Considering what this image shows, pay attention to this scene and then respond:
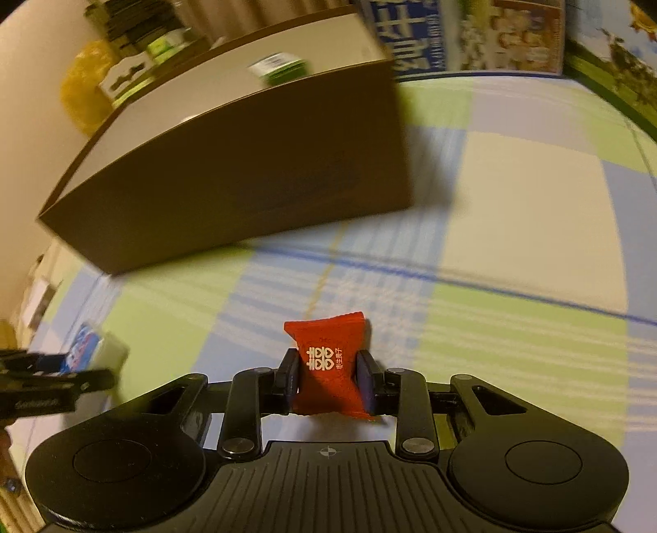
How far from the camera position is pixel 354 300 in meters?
0.201

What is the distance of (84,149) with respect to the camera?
10.16 inches

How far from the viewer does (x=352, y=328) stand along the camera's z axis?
15.3cm

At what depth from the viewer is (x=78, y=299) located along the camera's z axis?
29.9 centimetres

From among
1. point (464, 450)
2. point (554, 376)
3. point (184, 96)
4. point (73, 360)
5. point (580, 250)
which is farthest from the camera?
point (184, 96)

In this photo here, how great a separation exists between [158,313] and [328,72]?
0.233 m

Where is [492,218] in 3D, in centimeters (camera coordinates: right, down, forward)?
(12.1, -4.7, 19.9)

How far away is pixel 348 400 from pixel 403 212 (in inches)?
5.87

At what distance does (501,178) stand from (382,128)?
0.124 metres

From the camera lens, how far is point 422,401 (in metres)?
0.077

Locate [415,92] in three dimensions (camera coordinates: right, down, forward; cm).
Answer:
(10.6, -23.2, 31.1)

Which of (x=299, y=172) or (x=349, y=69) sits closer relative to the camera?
(x=349, y=69)

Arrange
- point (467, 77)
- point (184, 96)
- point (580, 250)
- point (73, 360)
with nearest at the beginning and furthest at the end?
point (580, 250) → point (73, 360) → point (467, 77) → point (184, 96)

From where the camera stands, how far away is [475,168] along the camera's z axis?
0.227 metres

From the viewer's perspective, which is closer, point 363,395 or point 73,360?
point 363,395

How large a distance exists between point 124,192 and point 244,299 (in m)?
0.128

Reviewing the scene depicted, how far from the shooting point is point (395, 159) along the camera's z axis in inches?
7.19

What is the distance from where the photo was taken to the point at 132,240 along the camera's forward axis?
0.241 m

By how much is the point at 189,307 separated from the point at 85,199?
133mm

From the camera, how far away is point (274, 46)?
29.3 centimetres

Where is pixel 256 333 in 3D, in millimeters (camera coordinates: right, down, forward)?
(-50, 35, 208)

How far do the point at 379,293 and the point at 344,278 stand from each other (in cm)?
2.7

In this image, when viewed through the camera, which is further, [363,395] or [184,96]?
[184,96]
